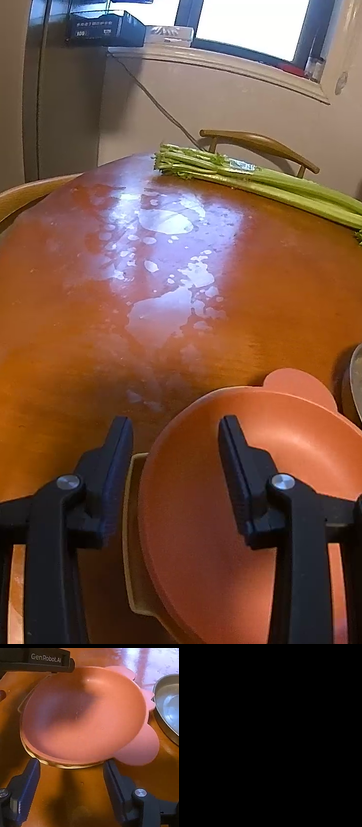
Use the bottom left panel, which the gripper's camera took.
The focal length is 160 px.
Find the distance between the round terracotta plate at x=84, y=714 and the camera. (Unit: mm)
191
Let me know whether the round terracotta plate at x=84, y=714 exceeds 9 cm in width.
Yes
